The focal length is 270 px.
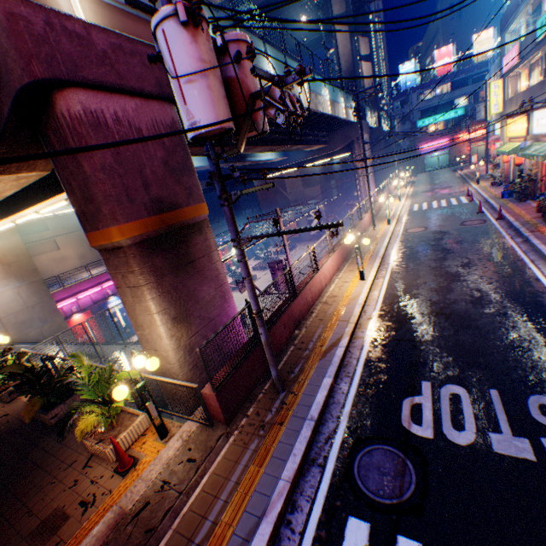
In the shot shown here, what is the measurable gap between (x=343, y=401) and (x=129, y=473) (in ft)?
16.4

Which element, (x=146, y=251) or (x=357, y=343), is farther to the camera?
(x=357, y=343)

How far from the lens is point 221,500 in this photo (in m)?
5.01

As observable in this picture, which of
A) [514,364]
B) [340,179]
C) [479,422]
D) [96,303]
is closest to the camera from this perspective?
[479,422]

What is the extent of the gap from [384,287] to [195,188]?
8.65m

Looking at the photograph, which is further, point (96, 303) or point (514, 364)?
point (96, 303)

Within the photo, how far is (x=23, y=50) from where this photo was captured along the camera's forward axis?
4883 mm

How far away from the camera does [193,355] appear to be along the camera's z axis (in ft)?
25.8

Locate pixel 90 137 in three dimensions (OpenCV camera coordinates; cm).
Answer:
(-388, -286, 578)

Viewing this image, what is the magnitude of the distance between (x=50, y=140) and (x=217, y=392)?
22.0 feet

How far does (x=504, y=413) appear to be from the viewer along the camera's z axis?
5.44 meters

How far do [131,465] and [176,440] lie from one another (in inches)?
37.9

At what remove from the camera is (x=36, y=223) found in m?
39.7

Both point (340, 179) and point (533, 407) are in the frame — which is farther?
point (340, 179)

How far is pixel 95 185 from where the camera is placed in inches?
234

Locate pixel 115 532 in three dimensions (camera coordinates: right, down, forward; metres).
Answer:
(-2.73, 4.50, 4.73)

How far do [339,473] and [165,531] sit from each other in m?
3.23

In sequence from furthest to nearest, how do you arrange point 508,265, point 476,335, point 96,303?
point 96,303, point 508,265, point 476,335

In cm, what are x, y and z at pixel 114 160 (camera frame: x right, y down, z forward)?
(-357, -253, 616)

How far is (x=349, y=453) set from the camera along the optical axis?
546 centimetres

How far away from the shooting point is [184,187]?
788cm

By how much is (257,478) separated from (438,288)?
928cm

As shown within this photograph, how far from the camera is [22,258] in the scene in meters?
18.0
